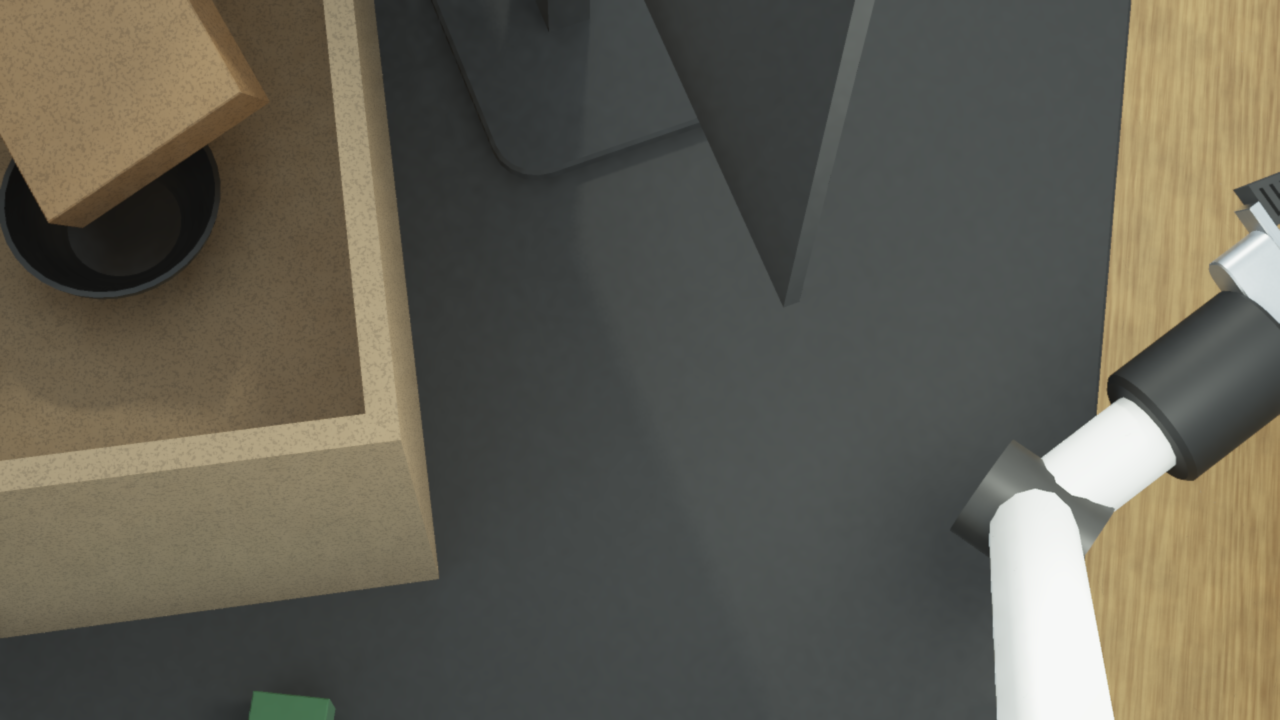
Input: The spot at pixel <315, 18> — depth, in mm? Leave out the unit.
Output: 1132
Input: Which is at less depth: the spot at pixel <509, 67> or the spot at pixel <1166, 420>?
Output: spot at pixel <1166, 420>
Input: Guess how far the spot at pixel <275, 22> is from the lens. (Unit: mm) Leave out the unit.
Output: 1130
Input: Please compute the straight-line distance between the spot at pixel <509, 67> and the spot at pixel <793, 348>. (Unit: mm) Leave out the unit.
Output: 227
Input: Depth of the spot at pixel <206, 67> from the viewer, in mm? Leave out the unit.
Output: 997
